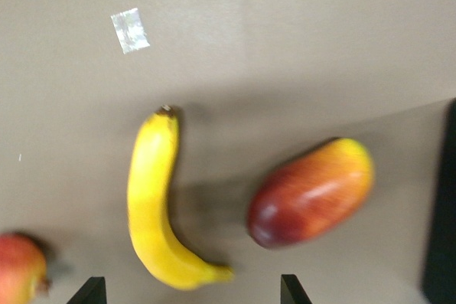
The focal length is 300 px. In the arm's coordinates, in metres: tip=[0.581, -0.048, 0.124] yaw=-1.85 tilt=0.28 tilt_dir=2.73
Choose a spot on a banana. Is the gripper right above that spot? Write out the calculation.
Banana: at (154, 204)
Where the gripper would land: (207, 183)
Gap right in the image ≈ -0.045 m
Gap up in the image ≈ -0.005 m
Image right, in the arm's axes = (cos(yaw), sin(yaw)) = (cos(-1.85), sin(-1.85)) = (-0.276, -0.961)
Image up, in the arm's axes = (-sin(yaw), cos(yaw)) = (0.961, -0.276)
Move = gap right * image right + gap up * image up = -0.045 * (-0.276, -0.961) + (-0.005) * (0.961, -0.276) = (0.008, 0.045) m
New position = tip + move = (0.581, -0.048) + (0.008, 0.045) = (0.589, -0.003) m
Length of the move = sqrt(0.008^2 + 0.045^2) = 0.046 m
Lined up (within 0.02 m)? 0.046 >= 0.02, so no
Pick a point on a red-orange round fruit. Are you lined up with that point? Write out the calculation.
Red-orange round fruit: at (1, 276)
Where the gripper would land: (207, 183)
Gap right in the image ≈ -0.188 m
Gap up in the image ≈ -0.066 m
Image right, in the arm's axes = (cos(yaw), sin(yaw)) = (cos(-1.85), sin(-1.85)) = (-0.276, -0.961)
Image up, in the arm's axes = (-sin(yaw), cos(yaw)) = (0.961, -0.276)
Move = gap right * image right + gap up * image up = -0.188 * (-0.276, -0.961) + (-0.066) * (0.961, -0.276) = (-0.012, 0.199) m
New position = tip + move = (0.581, -0.048) + (-0.012, 0.199) = (0.569, 0.151) m
Length of the move = sqrt((-0.012)^2 + 0.199^2) = 0.199 m
Lined up (within 0.02 m)? 0.199 >= 0.02, so no
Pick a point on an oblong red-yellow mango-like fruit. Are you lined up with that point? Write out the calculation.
Oblong red-yellow mango-like fruit: at (310, 192)
Where the gripper would land: (207, 183)
Gap right in the image ≈ 0.084 m
Gap up in the image ≈ 0.014 m (measured in the arm's xy plane; from this camera angle, the point appears below the landing spot)
Image right, in the arm's axes = (cos(yaw), sin(yaw)) = (cos(-1.85), sin(-1.85)) = (-0.276, -0.961)
Image up, in the arm's axes = (-sin(yaw), cos(yaw)) = (0.961, -0.276)
Move = gap right * image right + gap up * image up = 0.084 * (-0.276, -0.961) + 0.014 * (0.961, -0.276) = (-0.010, -0.085) m
New position = tip + move = (0.581, -0.048) + (-0.010, -0.085) = (0.571, -0.133) m
Length of the move = sqrt((-0.010)^2 + (-0.085)^2) = 0.086 m
Lined up (within 0.02 m)? 0.086 >= 0.02, so no
